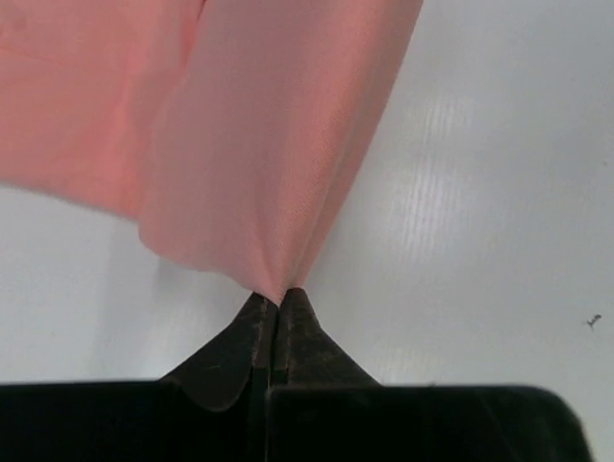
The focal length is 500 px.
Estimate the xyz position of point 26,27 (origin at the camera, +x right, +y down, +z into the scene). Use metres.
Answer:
(-0.179, -0.129, 0.317)

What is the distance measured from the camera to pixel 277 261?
0.452ft

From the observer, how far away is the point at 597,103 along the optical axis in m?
0.375

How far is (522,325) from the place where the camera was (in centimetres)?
34.6

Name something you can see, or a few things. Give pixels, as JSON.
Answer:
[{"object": "cloth", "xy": [276, 93]}]

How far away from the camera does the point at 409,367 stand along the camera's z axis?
331 mm

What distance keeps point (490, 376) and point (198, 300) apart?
20.2 cm

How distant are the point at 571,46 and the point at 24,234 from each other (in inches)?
16.00

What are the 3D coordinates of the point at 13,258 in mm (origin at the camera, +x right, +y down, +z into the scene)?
(-182, 17, 307)

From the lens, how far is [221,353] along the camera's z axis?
92 millimetres

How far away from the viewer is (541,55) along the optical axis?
0.374 metres

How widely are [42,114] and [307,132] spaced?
0.243 meters

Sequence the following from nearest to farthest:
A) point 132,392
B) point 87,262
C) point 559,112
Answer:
point 132,392
point 87,262
point 559,112

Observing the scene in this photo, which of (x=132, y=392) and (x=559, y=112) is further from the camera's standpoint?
(x=559, y=112)

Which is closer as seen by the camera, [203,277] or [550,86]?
[203,277]

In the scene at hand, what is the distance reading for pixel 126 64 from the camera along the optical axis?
1.046 ft

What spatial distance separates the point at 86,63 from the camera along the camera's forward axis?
1.041ft

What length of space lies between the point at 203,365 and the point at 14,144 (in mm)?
290
